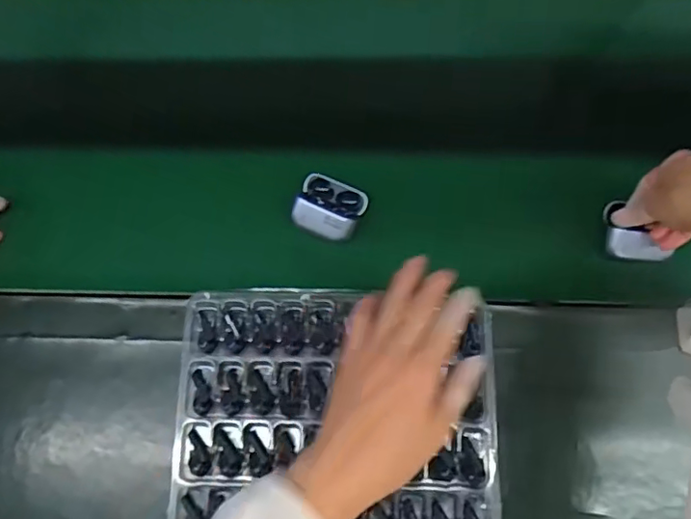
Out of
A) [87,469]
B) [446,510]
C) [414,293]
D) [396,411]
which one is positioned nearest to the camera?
[396,411]

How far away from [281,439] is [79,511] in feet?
0.650

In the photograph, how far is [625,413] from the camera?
49.3cm

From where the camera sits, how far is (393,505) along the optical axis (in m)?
0.430

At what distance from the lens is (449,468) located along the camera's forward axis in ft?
1.425

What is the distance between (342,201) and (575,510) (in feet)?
1.108

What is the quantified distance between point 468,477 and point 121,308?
0.331m

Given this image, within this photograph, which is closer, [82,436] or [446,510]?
[446,510]

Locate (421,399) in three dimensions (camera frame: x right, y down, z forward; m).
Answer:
(0.046, 0.085, 0.338)

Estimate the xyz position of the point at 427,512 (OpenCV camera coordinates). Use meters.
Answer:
(0.063, 0.193, 0.428)

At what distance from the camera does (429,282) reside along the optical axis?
0.388 metres

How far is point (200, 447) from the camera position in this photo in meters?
0.449

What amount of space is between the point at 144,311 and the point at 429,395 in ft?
0.947

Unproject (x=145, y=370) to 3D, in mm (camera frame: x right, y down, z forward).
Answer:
(-178, 99, 497)

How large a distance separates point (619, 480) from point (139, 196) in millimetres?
785

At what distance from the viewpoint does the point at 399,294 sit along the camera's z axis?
1.248 feet

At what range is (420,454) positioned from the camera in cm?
33.3

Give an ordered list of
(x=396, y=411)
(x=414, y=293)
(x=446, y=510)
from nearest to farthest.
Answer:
1. (x=396, y=411)
2. (x=414, y=293)
3. (x=446, y=510)

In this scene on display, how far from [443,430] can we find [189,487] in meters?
0.215

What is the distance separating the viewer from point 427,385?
34.2 cm

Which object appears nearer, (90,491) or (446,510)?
(446,510)

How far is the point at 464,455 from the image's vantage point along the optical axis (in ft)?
1.428

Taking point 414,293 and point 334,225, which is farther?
point 334,225
